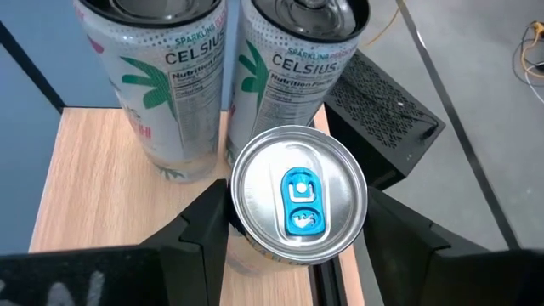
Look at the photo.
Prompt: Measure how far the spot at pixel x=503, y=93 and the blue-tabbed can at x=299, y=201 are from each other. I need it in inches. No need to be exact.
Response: 89

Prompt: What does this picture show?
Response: It shows a black gripper around a drink can, with two more cans on a light wooden surface behind it.

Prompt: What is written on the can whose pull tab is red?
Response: No can here has a red pull tab; the brightly coloured tab in view is blue.

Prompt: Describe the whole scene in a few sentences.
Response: A black gripper is at the bottom of the view, with a silver-topped drink can between its jaws. Behind it, two Celsius cans stand on a light wooden surface, with a black perforated box beside them. A grey floor with some cables is visible on the right.

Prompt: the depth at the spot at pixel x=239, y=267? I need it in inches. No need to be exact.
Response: 8

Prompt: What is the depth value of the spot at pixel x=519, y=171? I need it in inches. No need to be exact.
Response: 59

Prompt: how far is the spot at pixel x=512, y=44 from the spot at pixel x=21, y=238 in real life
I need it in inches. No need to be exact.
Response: 112

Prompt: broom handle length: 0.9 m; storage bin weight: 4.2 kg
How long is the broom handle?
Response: The broom handle is 0.9 m long.

